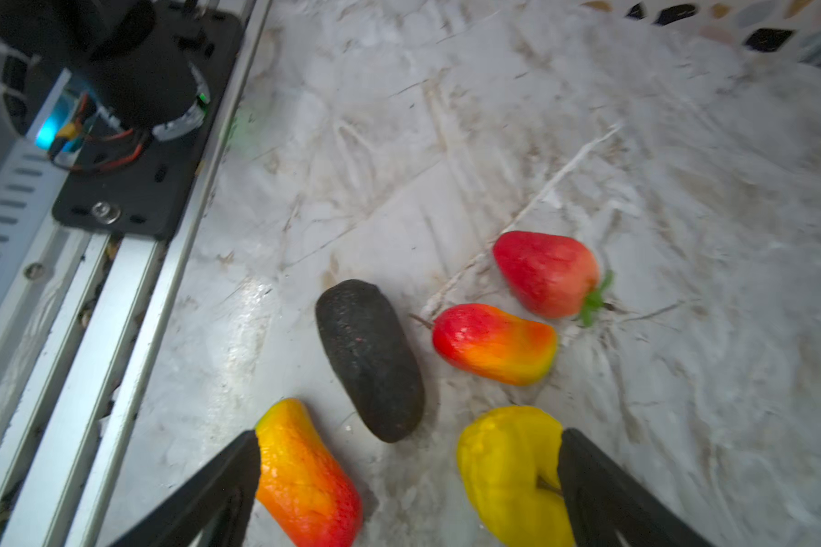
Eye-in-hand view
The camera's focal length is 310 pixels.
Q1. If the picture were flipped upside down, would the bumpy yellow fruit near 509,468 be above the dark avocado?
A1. yes

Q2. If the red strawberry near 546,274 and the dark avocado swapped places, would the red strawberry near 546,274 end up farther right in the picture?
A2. no

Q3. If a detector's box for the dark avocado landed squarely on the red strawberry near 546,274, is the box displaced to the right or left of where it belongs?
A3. right

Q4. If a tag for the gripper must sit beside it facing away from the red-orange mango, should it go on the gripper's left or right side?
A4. left

